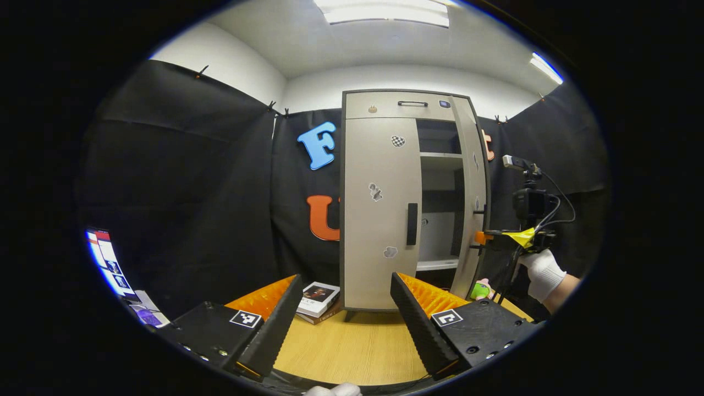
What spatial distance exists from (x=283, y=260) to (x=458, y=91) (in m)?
2.28

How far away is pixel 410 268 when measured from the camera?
0.54 m

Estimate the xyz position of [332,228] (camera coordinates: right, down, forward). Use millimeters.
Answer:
(-104, 190, 1050)

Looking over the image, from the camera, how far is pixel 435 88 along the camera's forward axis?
3.988 ft

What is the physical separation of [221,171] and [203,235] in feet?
1.15

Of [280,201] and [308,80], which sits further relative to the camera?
[308,80]

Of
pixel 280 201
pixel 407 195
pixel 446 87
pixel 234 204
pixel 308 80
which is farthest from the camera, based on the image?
pixel 308 80

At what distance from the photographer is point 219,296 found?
0.57m

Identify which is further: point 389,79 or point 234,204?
point 389,79

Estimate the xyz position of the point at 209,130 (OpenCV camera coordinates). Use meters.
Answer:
(-0.664, -0.381, 0.567)

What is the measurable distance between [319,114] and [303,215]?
0.79 m

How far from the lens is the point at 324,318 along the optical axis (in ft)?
2.00

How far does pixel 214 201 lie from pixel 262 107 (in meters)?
0.73

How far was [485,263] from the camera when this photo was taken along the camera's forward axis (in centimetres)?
77.1

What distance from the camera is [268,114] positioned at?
94.1cm

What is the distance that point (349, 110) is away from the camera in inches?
22.27

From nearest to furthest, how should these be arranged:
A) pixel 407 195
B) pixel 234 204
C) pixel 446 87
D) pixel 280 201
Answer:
pixel 407 195, pixel 234 204, pixel 280 201, pixel 446 87

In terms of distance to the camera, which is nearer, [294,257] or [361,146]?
[361,146]

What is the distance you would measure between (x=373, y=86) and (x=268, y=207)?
1.53m

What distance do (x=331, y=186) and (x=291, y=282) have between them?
3.161 feet

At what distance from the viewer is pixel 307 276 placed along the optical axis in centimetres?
105.6

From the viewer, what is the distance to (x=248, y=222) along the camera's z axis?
0.83 m

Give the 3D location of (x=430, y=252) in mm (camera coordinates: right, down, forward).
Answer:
(414, 296, 795)
